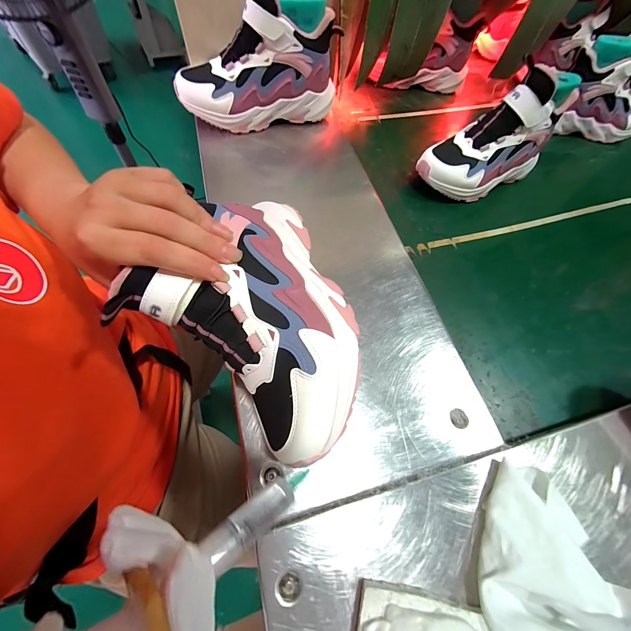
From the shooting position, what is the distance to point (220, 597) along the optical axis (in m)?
0.777

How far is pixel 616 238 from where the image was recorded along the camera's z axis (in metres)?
0.457

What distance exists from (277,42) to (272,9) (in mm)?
31

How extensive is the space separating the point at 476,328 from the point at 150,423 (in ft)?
1.322

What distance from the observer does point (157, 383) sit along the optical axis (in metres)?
0.348

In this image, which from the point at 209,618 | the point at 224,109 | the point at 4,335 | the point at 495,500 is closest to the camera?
the point at 209,618

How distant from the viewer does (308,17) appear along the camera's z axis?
15.06 inches

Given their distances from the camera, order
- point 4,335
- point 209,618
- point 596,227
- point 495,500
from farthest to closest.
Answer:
point 596,227 → point 495,500 → point 4,335 → point 209,618

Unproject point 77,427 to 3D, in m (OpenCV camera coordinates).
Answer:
(-0.172, 0.081, 0.205)

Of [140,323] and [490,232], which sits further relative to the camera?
[490,232]

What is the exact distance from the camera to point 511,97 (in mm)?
393

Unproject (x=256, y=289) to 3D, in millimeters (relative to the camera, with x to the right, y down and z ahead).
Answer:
(-43, -19, 207)

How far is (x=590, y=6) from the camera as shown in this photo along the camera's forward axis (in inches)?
22.52

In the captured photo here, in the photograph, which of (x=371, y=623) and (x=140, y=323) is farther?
(x=140, y=323)

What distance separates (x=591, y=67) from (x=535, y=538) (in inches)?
28.87

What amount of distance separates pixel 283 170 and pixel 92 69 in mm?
670

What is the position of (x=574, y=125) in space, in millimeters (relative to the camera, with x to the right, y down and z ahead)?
(513, -377, 560)

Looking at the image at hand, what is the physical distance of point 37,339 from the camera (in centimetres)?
19.0

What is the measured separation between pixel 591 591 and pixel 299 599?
20.2 cm

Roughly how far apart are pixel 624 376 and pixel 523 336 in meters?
0.125

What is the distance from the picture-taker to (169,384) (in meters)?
0.371

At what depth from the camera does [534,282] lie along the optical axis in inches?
15.68

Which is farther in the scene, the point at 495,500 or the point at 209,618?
the point at 495,500
